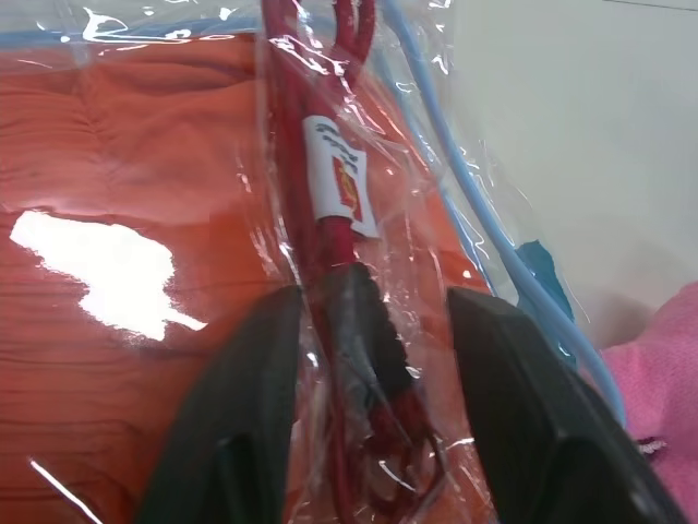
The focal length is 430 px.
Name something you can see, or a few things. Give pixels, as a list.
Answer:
- red cord (328,164)

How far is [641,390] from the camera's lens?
139 mm

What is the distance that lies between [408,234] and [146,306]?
0.069 m

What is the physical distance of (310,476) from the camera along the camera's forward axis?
0.093m

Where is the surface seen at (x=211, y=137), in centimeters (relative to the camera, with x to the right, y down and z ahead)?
(-3.7, -3.4, 11.3)

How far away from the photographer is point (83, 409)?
0.082 meters

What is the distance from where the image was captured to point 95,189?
91 mm

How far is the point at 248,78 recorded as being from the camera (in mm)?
122

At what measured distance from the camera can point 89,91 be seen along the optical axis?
105 millimetres

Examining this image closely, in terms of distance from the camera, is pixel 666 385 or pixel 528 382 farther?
pixel 666 385

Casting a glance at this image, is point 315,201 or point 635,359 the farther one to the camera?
point 635,359

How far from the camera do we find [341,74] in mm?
119

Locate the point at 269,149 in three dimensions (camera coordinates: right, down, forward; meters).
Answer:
(-0.021, -0.030, 0.114)

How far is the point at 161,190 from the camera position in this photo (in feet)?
0.327

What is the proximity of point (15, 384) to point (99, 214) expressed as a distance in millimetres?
37

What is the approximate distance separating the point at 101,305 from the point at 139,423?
0.025 metres

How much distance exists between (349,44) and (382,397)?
9.6cm

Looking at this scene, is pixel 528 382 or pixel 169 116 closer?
pixel 528 382
